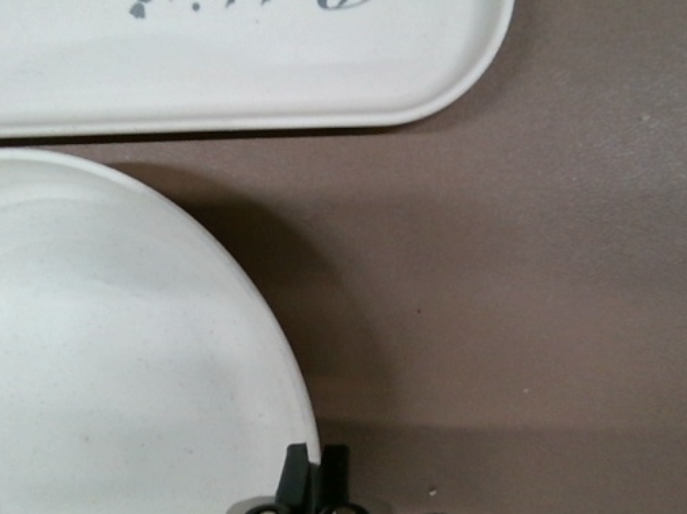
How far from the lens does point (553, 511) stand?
0.168 m

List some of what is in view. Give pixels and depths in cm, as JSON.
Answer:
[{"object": "tray", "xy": [185, 50], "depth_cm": 16.9}]

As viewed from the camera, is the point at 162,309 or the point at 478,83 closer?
the point at 478,83

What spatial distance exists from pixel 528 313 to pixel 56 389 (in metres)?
0.168

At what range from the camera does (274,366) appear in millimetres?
169

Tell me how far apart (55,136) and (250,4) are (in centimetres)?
8.1

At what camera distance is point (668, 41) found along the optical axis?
0.479 ft

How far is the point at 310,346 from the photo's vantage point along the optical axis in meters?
0.177

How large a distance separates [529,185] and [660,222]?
0.039 metres

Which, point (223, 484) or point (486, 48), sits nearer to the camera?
point (486, 48)

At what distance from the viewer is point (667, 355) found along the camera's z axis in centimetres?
15.6

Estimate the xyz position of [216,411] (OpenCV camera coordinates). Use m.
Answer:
(-0.044, 0.053, 0.179)

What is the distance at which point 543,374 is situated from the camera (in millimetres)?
164

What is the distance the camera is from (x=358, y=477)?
18.0cm

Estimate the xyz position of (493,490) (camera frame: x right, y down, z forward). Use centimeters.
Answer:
(5.0, 7.8, 17.1)

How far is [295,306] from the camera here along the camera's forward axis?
17.6cm

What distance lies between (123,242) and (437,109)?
4.23 inches
